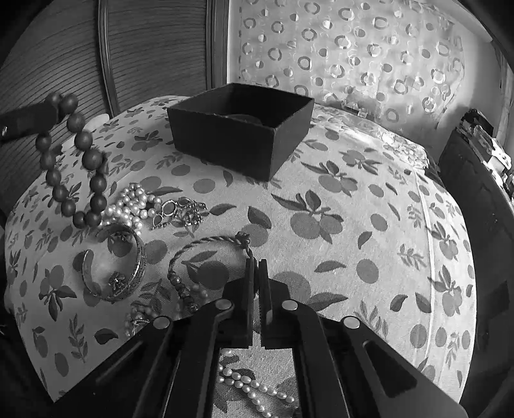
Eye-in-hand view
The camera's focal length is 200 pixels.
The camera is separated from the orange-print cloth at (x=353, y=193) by 7.3 in.
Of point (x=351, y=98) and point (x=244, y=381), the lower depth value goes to point (x=244, y=381).
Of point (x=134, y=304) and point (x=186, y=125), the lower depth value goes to point (x=134, y=304).
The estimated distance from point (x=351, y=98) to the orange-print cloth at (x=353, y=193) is 74.0 in.
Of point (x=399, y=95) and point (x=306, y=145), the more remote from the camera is point (x=399, y=95).
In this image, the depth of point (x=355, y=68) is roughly 49.8 in.
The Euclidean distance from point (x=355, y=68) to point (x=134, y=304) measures 82.3 in.
